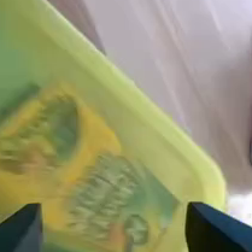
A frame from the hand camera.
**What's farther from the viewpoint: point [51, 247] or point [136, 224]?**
point [136, 224]

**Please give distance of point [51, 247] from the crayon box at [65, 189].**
about 35 millimeters

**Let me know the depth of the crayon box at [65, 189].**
about 223 millimeters

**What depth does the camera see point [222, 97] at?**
about 347 millimeters

